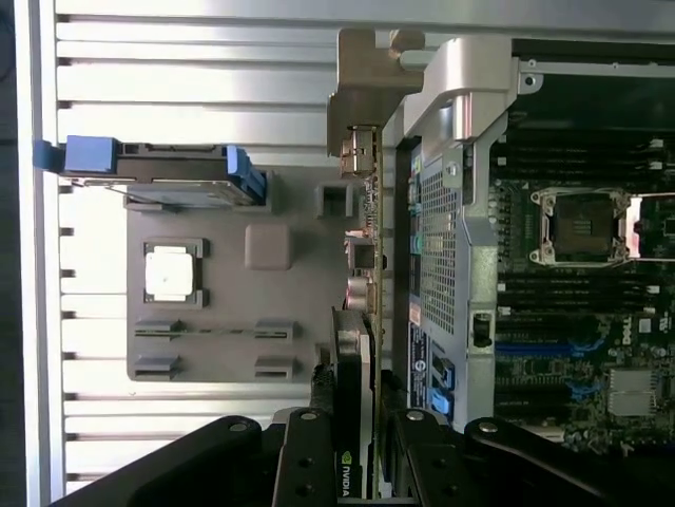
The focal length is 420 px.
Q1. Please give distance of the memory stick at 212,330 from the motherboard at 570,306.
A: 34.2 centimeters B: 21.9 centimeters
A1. A

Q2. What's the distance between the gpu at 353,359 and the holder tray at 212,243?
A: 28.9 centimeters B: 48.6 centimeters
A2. A

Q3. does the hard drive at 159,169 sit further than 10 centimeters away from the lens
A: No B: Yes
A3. B

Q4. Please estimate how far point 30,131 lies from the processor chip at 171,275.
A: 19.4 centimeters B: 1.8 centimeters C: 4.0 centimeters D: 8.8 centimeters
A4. A

